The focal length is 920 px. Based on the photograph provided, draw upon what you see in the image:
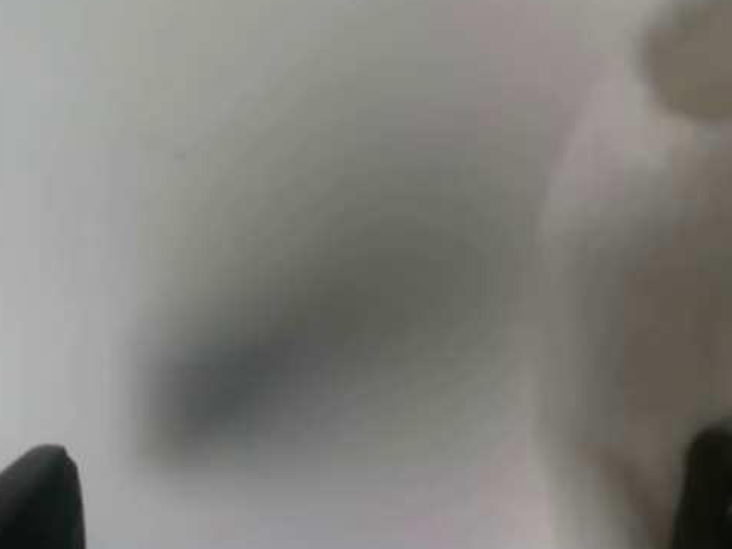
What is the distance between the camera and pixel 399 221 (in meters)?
0.124

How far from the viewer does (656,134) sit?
115 mm

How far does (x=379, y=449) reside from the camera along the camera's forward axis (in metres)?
0.137

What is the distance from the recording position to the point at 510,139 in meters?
0.120

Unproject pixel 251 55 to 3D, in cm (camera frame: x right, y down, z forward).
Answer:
(-1.4, -2.7, 11.5)

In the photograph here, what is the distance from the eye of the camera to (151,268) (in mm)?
125

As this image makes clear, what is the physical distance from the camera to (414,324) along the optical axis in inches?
5.13

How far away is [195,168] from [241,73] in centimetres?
1.4

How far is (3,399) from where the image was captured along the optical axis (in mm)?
133

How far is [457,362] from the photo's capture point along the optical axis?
132 millimetres

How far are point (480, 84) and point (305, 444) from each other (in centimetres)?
5.8

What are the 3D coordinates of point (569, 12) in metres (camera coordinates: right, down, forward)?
(0.025, -0.032, 0.114)

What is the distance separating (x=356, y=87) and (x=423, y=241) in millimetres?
23

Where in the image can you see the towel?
(696, 265)

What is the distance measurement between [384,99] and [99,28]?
0.036 m
